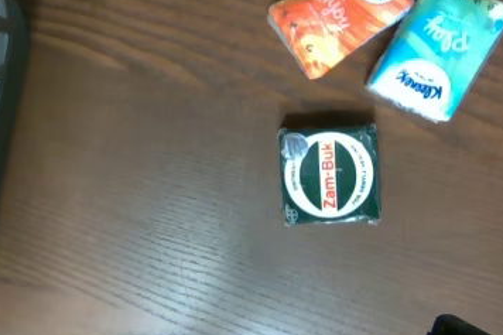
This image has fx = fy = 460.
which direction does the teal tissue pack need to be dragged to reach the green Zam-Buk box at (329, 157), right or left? left
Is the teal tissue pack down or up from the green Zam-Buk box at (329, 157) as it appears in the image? up
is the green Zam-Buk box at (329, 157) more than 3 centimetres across yep
